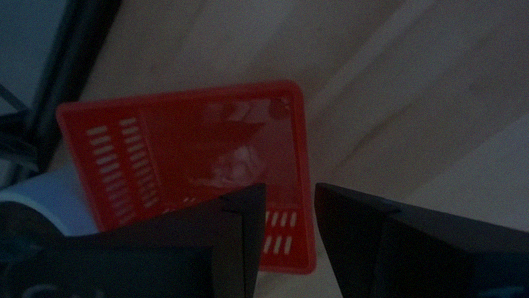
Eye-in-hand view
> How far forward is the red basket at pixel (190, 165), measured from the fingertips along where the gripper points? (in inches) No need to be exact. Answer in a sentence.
Counting only the direction the gripper points, the red basket at pixel (190, 165) is ahead of the jaw tips by 4 inches.
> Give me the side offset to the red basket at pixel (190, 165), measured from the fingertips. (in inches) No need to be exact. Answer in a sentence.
The left-right offset of the red basket at pixel (190, 165) with respect to the end effector is 3 inches left.
